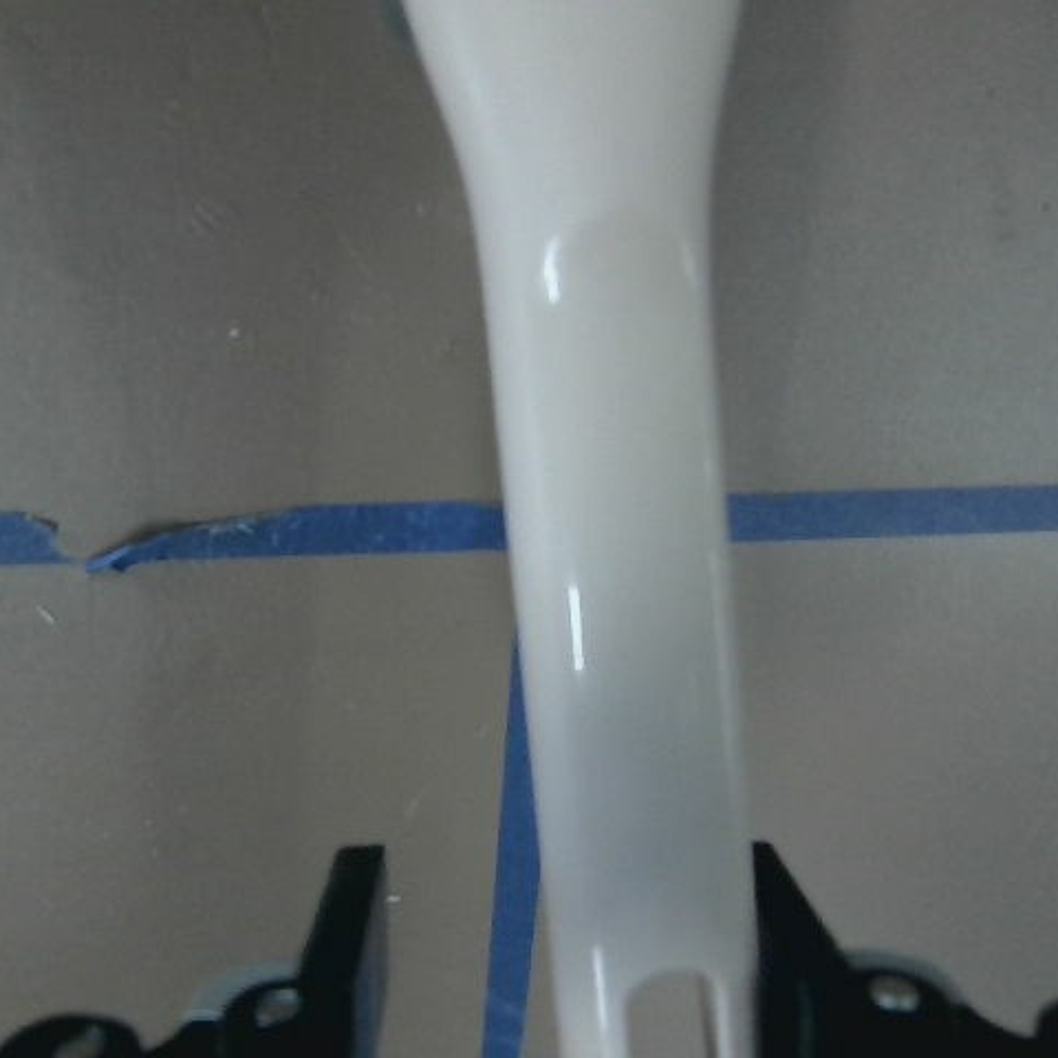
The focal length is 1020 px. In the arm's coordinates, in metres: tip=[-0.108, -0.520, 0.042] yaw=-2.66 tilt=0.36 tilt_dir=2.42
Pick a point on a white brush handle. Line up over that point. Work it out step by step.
White brush handle: pixel (578, 104)
Where the gripper would land: (508, 730)
Error right in the image ≈ -0.002 m
Error up in the image ≈ 0.117 m
Image right, in the arm's axes = (cos(yaw), sin(yaw)) = (cos(-2.66), sin(-2.66)) = (-0.886, -0.463)
Image up, in the arm's axes = (-sin(yaw), cos(yaw)) = (0.463, -0.886)
Move = error right × image right + error up × image up = -0.002 × (-0.886, -0.463) + 0.117 × (0.463, -0.886) = (0.056, -0.103) m
Goal = tip + move = (-0.108, -0.520) + (0.056, -0.103) = (-0.052, -0.623) m
Distance to move = √(0.056² + (-0.103)²) = 0.117 m
Already lined up (within 0.02 m)? 0.117 ≥ 0.02, so no
